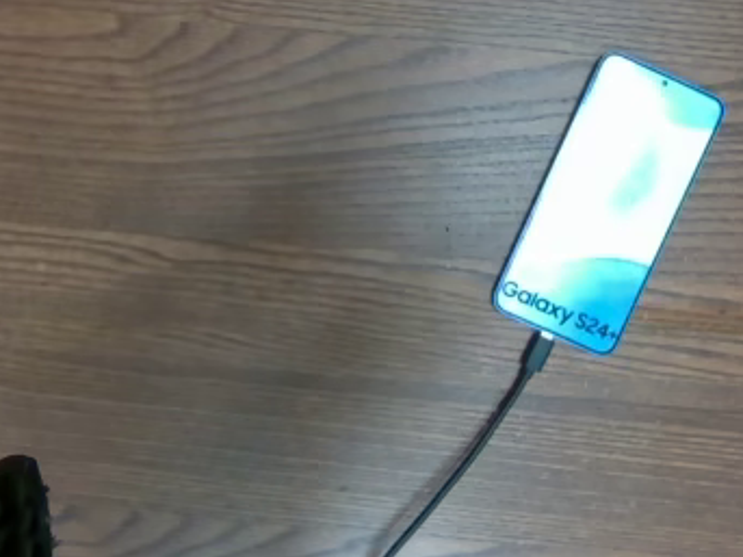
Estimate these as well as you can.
Question: Tell me the width of the phone near (644,122) in the real world. Report lengths in millimetres.
Answer: about 75 mm

Question: depth of the phone near (644,122)
Report lengths in millimetres.
Answer: about 389 mm

Question: If you measured the phone near (644,122) with a tape, what would you get along its longest side (millimetres)?
Answer: about 157 mm

